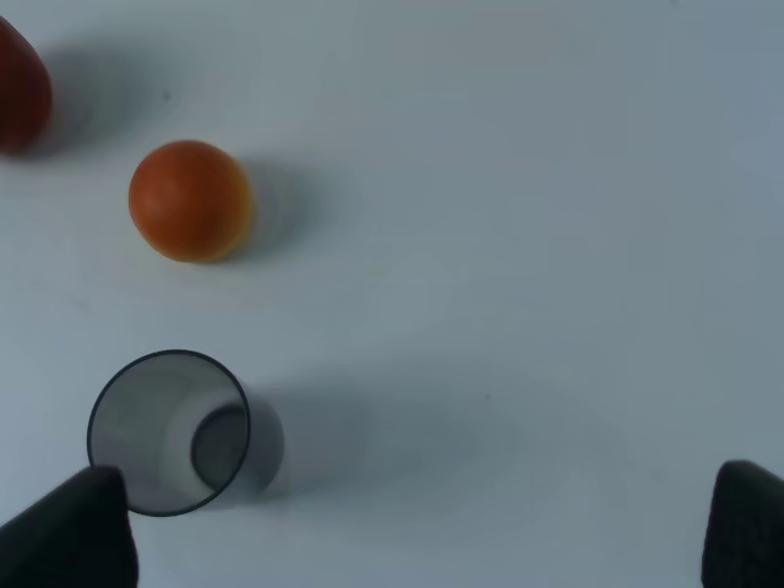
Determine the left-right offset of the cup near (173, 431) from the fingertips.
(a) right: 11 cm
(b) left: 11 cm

(b)

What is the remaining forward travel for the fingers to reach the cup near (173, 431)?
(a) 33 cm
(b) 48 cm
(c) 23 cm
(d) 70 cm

(c)

